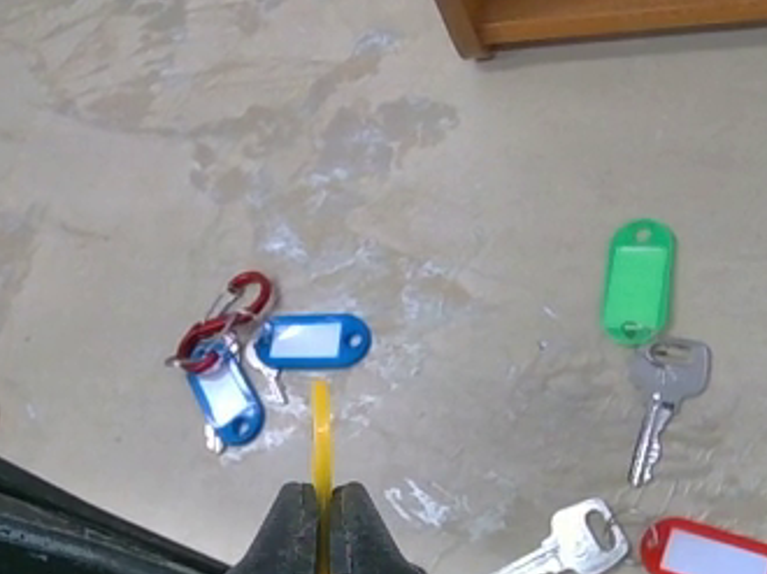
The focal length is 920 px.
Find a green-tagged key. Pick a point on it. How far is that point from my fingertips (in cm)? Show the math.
Where the fingertips would meet: pixel (324, 504), depth ≈ 15.0 cm
Green-tagged key: pixel (638, 266), depth ≈ 32.0 cm
Forward = object depth − fingertip depth = 32.0 − 15.0 = 17.0 cm
Right of the fingertips ≈ 10.9 cm
Down from the fingertips ≈ -6.5 cm
Distance = √(forward² + right² + down²) = √(17.0² + 10.9² + (-6.5)²) = 21.2 cm
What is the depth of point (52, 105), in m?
0.479
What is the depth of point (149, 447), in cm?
38.3
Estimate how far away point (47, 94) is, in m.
0.483
